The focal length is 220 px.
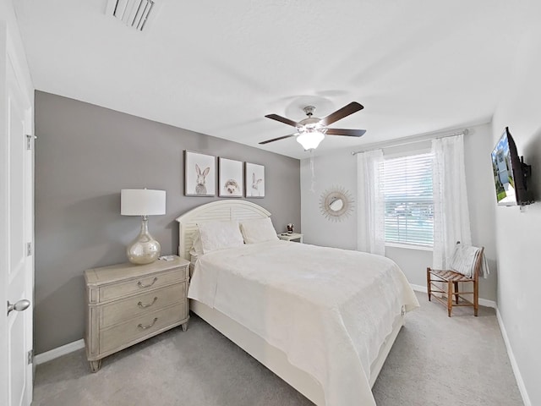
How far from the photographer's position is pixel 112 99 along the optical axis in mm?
2348

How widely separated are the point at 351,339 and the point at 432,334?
1.74 metres

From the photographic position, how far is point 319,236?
493 centimetres

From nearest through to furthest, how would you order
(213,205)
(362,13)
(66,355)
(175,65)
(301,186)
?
(362,13) < (175,65) < (66,355) < (213,205) < (301,186)

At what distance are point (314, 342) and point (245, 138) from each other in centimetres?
308

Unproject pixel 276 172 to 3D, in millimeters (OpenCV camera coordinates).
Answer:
(135, -637, 4723)

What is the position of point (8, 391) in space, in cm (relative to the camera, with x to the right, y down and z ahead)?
(-123, 89, 105)

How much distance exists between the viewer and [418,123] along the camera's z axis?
3.04 m

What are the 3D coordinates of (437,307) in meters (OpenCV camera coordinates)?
(2.29, 1.43, 3.05)

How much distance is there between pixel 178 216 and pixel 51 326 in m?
1.63

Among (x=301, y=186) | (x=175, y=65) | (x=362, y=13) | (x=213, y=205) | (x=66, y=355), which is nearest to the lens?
(x=362, y=13)

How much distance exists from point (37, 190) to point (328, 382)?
2900mm

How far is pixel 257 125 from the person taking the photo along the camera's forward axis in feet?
10.3

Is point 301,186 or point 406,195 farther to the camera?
point 301,186

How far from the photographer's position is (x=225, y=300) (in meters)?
2.16

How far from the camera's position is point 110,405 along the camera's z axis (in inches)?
62.9

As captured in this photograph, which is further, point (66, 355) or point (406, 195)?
point (406, 195)

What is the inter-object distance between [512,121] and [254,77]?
2241 millimetres

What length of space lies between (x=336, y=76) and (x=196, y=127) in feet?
6.72

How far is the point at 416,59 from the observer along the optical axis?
1713 millimetres

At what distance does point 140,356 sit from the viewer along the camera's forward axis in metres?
2.12

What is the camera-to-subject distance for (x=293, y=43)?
61.4 inches

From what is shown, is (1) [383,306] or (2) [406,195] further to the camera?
(2) [406,195]
